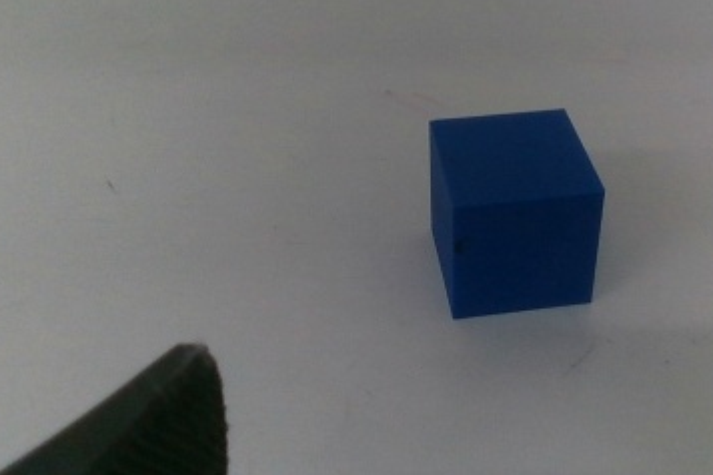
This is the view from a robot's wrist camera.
Q1. How far do the arm's fingertips sit from the blue cube in cm? No need to be exact.
A1. 17

